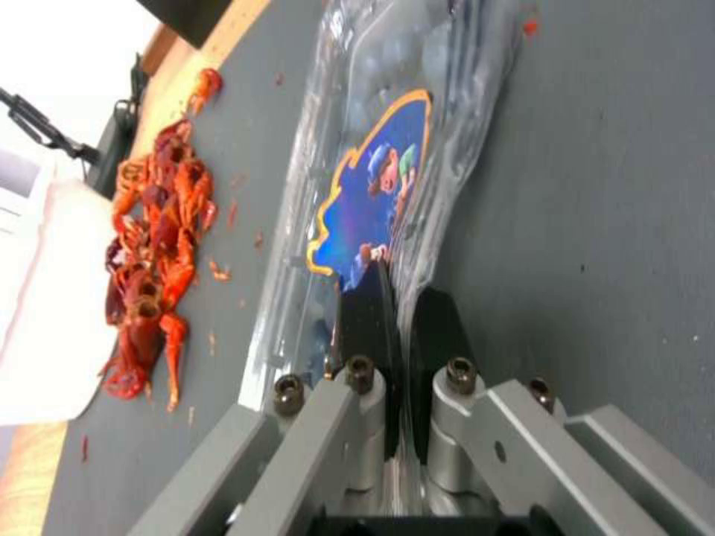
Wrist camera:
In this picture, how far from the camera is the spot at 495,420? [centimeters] 7 cm.
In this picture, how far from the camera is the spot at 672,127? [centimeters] 10 cm.
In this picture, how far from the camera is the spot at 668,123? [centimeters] 10 cm.
